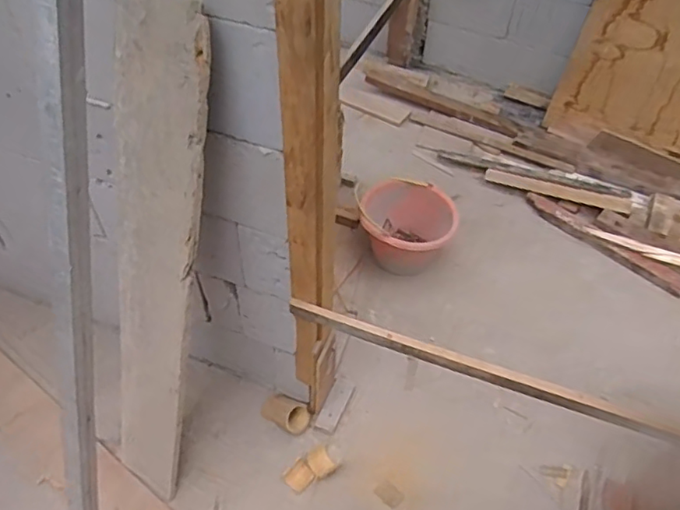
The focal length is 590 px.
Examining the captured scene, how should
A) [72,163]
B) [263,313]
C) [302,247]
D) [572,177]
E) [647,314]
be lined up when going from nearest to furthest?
[72,163]
[302,247]
[263,313]
[647,314]
[572,177]

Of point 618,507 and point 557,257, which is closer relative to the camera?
point 618,507

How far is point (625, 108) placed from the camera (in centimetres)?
208.3

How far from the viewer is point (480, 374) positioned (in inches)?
42.19

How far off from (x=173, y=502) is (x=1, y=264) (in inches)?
32.69

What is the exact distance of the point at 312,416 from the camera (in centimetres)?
145.5

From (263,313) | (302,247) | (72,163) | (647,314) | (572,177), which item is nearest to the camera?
(72,163)

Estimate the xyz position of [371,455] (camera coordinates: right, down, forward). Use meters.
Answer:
(0.077, 0.485, 1.425)

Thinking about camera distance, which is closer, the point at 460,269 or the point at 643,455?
the point at 643,455

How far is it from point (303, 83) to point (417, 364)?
3.237 ft

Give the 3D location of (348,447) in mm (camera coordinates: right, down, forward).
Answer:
(21, 468, 1430)

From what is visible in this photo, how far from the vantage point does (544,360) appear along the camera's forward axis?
5.497ft

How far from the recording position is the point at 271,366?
1506 millimetres

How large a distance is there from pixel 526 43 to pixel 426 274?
3.443 ft

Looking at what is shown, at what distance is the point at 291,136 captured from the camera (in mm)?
839

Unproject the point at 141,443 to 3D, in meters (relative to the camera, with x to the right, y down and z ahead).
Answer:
(-0.437, 0.415, 1.295)

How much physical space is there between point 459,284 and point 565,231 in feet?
1.41

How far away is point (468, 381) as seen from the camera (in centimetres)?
152.0

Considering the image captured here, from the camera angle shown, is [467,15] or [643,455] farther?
[467,15]

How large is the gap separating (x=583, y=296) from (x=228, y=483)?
116.8 centimetres

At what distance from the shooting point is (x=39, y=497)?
133.0 centimetres

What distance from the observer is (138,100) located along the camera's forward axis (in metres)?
0.84

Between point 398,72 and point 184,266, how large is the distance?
1771 millimetres
